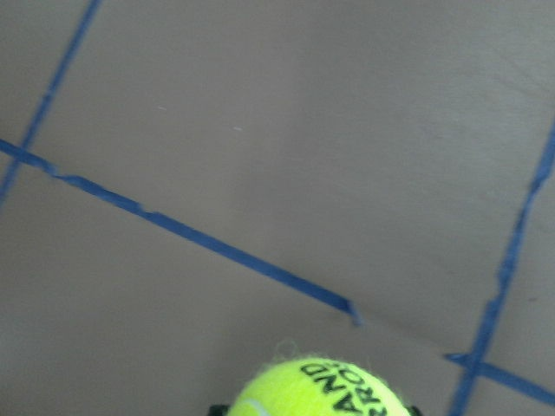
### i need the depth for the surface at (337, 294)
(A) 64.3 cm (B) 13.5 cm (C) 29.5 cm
(C)

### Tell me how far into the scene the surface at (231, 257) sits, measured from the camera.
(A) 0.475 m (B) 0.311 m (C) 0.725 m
(B)

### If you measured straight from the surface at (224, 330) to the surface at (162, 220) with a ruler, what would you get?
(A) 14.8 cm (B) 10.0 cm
(B)

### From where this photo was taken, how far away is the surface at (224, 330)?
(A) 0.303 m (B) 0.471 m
(A)

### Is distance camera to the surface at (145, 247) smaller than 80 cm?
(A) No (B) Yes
(B)

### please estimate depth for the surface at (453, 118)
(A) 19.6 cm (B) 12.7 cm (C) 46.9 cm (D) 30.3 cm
(D)

